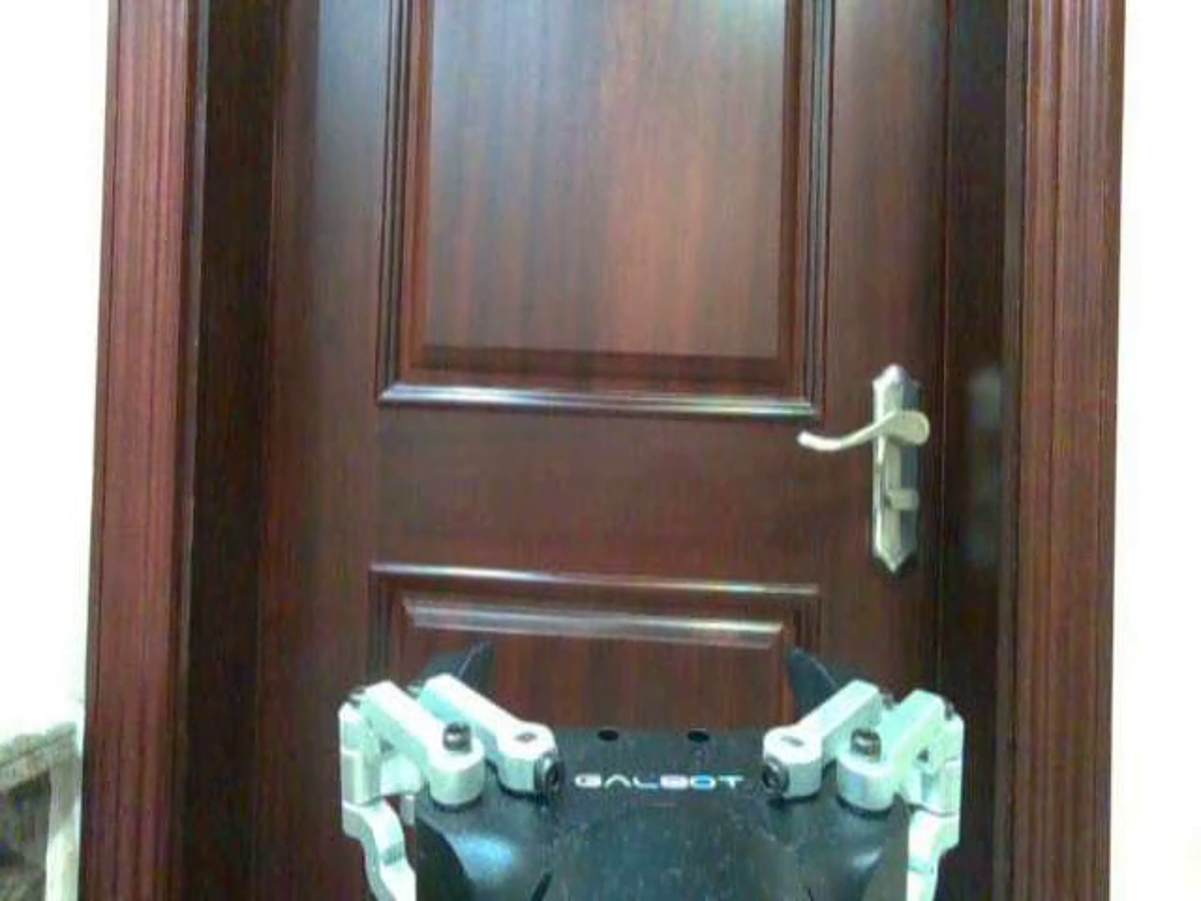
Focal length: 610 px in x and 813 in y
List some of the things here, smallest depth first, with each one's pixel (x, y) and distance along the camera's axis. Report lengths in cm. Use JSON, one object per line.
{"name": "silver door handle", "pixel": [896, 432], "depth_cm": 54.6}
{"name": "dark brown wooden door", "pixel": [563, 291], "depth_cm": 60.6}

